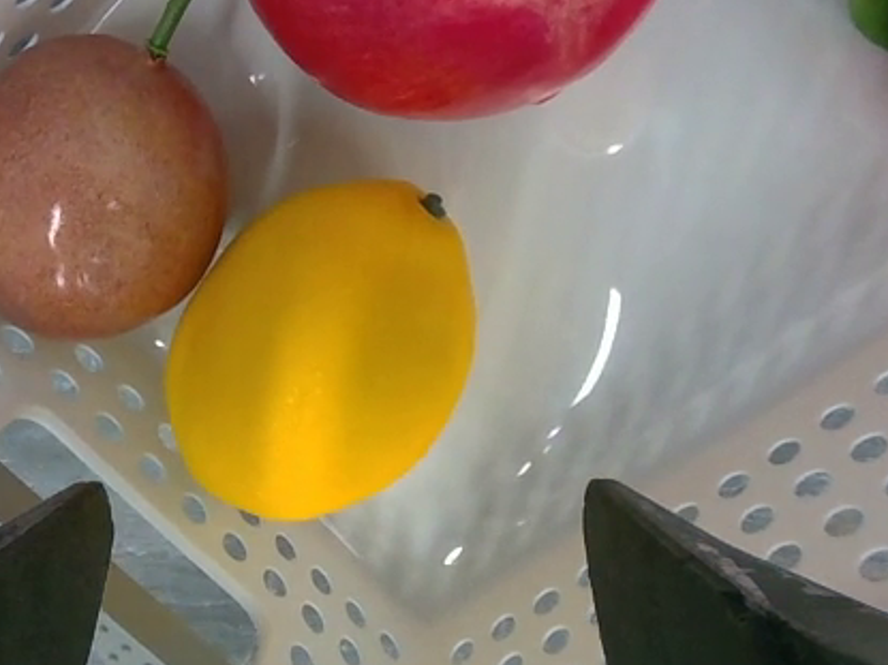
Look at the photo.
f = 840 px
Side to side, the width of the yellow lemon is about 69 mm.
Relative to the camera, the yellow lemon sits at a depth of 161 mm.
